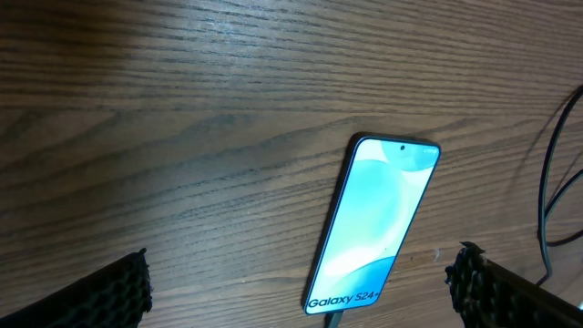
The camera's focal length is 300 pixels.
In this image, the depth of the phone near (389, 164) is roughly eight inches.
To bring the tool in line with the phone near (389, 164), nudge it right.
